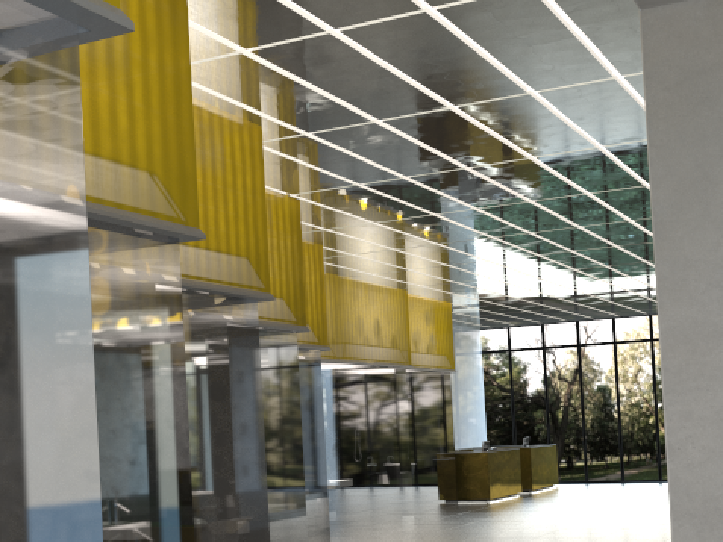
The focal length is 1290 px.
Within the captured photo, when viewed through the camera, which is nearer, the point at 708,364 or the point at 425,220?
the point at 708,364

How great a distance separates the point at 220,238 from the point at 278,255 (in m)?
5.44

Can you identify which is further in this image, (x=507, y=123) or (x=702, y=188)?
(x=507, y=123)

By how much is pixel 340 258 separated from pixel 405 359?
7504 mm

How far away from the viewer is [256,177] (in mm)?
15267

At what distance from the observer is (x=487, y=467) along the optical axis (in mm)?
39796

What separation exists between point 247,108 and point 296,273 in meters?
5.80

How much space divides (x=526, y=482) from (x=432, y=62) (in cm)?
3245

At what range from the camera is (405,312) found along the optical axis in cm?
3506

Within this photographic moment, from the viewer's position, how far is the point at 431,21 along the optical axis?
1228 centimetres

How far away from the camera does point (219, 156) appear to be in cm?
1438

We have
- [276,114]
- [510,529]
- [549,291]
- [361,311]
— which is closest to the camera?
[276,114]

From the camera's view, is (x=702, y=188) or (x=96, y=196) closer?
(x=96, y=196)

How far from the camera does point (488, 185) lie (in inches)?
819

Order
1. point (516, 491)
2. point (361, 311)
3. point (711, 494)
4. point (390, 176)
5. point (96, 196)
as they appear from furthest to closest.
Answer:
point (516, 491)
point (361, 311)
point (390, 176)
point (711, 494)
point (96, 196)

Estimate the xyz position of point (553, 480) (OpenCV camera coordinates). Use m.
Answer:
(6.41, 7.32, 47.23)

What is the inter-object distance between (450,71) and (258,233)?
2.77 m

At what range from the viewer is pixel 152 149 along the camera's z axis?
31.6ft

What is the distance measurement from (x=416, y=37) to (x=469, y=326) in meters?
37.3

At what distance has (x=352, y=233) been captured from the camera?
80.7 ft

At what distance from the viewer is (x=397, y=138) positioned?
16.9m

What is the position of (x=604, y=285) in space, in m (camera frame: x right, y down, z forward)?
(6.24, 0.49, 37.64)

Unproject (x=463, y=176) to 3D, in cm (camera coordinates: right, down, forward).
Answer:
(137, -133, 1986)
